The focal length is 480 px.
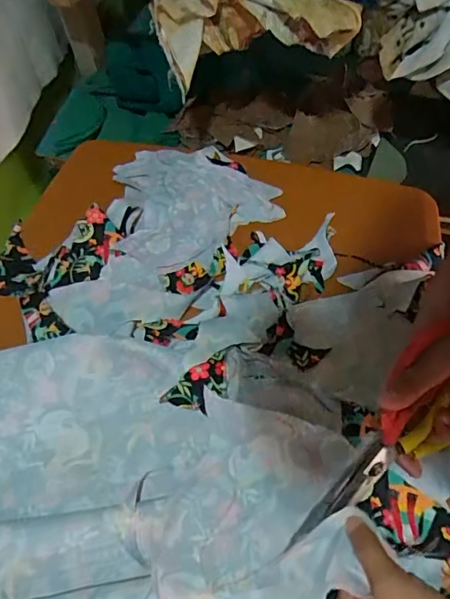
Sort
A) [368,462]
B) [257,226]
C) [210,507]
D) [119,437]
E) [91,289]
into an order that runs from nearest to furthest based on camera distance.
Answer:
1. [368,462]
2. [210,507]
3. [119,437]
4. [91,289]
5. [257,226]

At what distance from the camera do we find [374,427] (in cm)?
42.6

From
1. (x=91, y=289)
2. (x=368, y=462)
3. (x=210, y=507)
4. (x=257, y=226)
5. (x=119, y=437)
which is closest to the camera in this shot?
(x=368, y=462)

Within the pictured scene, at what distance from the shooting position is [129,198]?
0.568 metres

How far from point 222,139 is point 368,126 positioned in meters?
0.224

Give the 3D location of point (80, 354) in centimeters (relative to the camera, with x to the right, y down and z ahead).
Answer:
(-12.9, 4.6, 44.9)

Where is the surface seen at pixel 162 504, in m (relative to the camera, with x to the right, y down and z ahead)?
(-0.048, 0.159, 0.408)

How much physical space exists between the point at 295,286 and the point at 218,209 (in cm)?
13.0

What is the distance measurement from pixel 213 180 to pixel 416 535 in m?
0.403

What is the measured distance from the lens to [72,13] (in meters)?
0.694

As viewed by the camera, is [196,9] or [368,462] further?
[196,9]

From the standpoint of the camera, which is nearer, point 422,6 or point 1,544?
point 1,544

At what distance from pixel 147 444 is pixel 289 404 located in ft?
0.420

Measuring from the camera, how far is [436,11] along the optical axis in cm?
45.9

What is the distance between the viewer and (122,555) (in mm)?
399

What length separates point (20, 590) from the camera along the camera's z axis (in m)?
0.395

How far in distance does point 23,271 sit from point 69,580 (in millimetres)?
295

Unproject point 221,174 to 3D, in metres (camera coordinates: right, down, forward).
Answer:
(-0.004, -0.154, 0.575)

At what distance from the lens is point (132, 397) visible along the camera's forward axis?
1.492ft

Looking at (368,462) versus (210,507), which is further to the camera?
(210,507)

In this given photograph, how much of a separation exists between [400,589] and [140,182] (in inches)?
18.41

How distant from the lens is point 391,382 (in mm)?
324

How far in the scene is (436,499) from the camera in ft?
1.312
